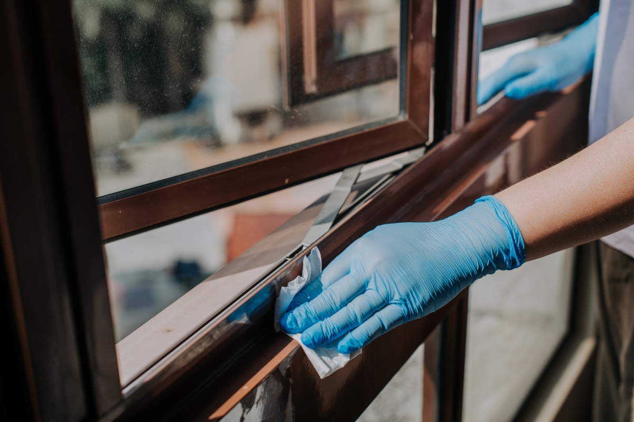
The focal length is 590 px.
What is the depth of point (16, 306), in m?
0.318
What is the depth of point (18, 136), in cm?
30.3
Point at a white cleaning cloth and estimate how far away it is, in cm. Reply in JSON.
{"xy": [317, 354], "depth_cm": 45.2}
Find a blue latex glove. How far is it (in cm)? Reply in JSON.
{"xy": [403, 274], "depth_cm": 47.4}
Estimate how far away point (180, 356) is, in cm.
39.5
